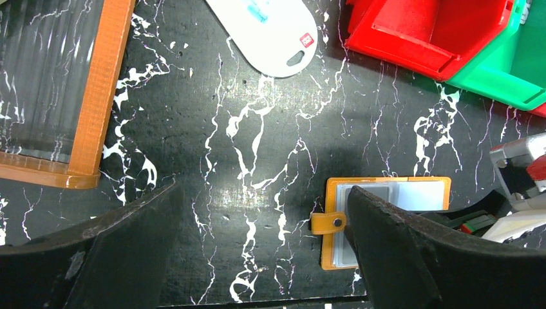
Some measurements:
The camera depth at the surface at (326, 50) is 28.6 centimeters.
The camera depth at the surface at (245, 176) is 28.1 centimeters.
The camera depth at the surface at (418, 109) is 31.7 centimeters.
The camera depth at the surface at (466, 137) is 33.7 centimeters.
The camera depth at the surface at (443, 185) is 33.1 centimeters.
